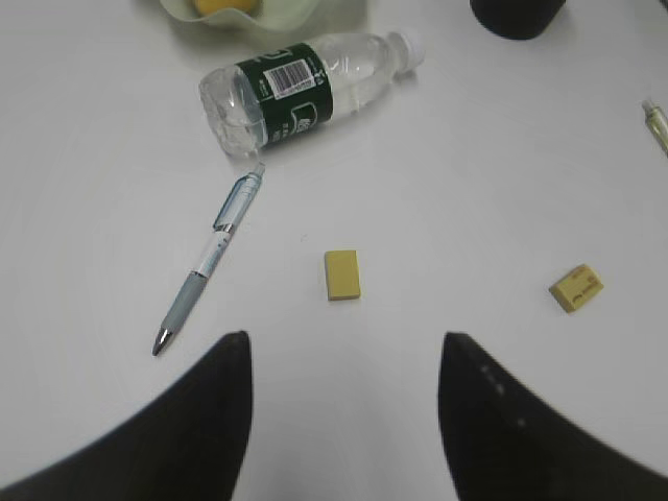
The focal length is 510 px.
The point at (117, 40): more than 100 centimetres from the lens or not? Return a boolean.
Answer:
false
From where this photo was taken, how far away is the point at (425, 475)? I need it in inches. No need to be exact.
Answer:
About 12 inches from the camera.
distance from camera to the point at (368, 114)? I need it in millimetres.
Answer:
Roughly 413 millimetres from the viewpoint.
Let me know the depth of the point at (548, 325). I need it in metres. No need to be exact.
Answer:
Estimated at 0.37 metres.
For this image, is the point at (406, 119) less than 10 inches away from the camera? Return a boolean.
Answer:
false
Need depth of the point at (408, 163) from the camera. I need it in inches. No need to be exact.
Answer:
Maybe 16 inches.
